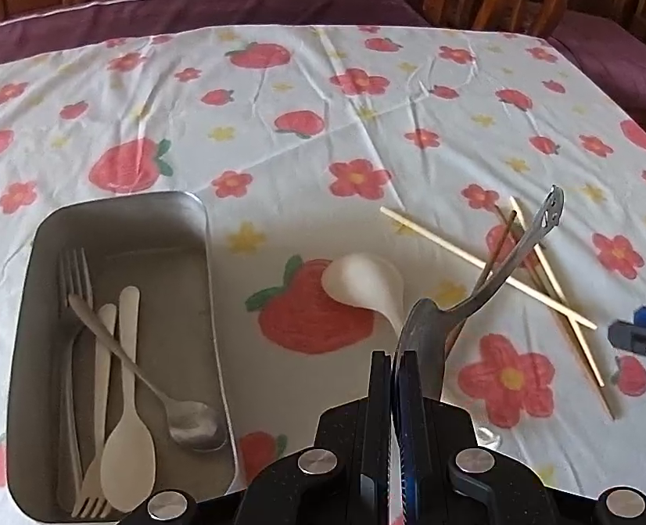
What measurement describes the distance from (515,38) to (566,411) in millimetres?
646

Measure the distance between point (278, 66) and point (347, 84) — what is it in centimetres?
9.3

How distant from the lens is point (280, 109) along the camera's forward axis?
1.586 feet

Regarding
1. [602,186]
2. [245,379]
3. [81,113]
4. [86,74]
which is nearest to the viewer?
[245,379]

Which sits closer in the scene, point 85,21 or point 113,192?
point 113,192

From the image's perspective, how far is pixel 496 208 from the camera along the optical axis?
1.306 feet

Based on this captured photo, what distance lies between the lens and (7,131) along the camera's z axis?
448mm

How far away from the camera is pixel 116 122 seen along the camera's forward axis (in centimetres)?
45.8

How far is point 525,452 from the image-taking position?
25.7 centimetres

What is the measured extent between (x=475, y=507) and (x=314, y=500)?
0.03 meters

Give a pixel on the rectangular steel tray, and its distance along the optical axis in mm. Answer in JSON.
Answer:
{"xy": [28, 364], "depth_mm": 236}

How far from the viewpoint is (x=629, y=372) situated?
0.957 ft

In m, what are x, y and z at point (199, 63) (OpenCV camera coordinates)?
(-0.159, -0.240, 0.545)

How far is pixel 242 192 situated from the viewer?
39.5 centimetres

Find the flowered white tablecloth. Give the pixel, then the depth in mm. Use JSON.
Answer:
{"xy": [317, 90], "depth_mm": 513}

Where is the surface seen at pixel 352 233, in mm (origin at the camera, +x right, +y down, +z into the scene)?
(23, -22, 371)

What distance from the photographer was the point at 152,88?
1.654 feet

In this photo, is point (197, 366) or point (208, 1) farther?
point (208, 1)

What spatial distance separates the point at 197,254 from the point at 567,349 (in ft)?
0.90
